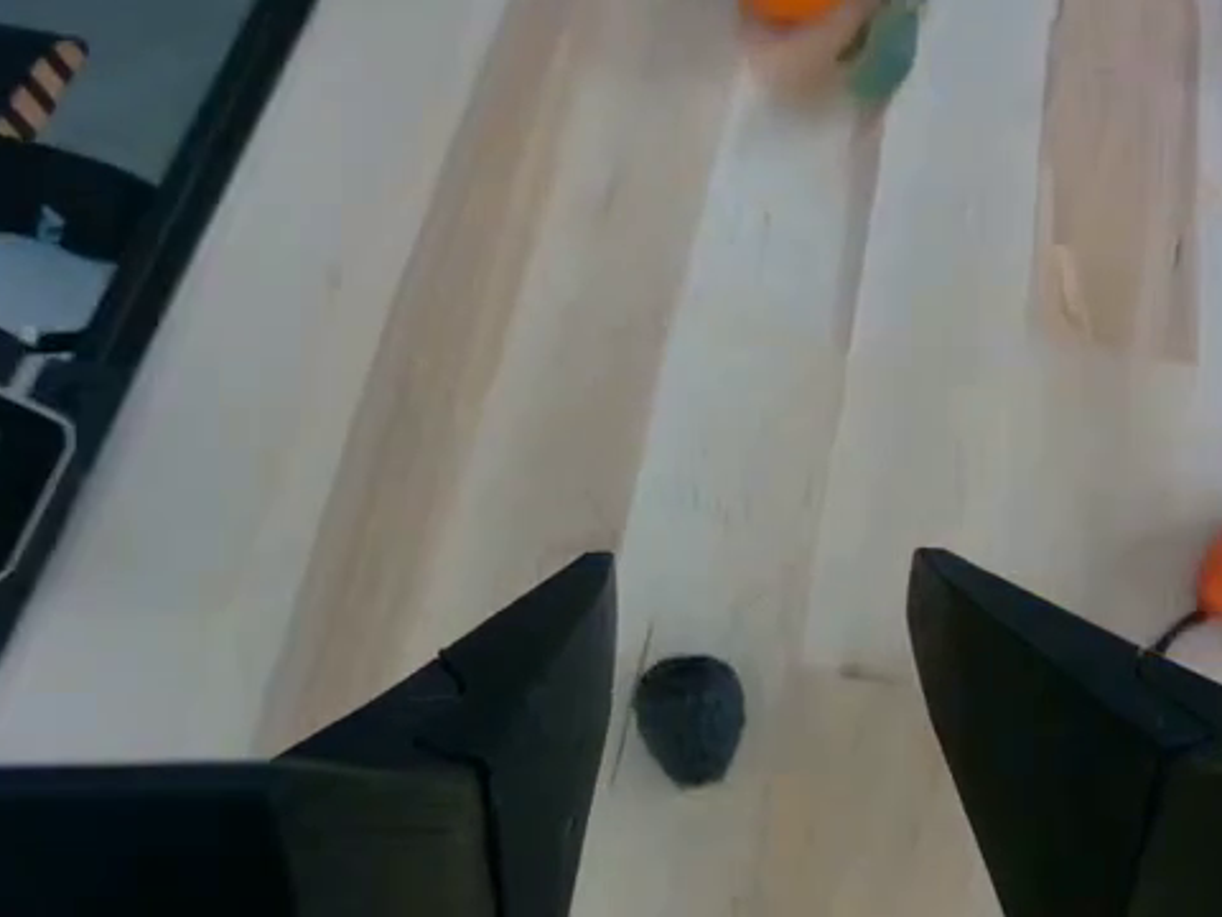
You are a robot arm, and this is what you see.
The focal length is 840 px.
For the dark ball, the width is 0.022m.
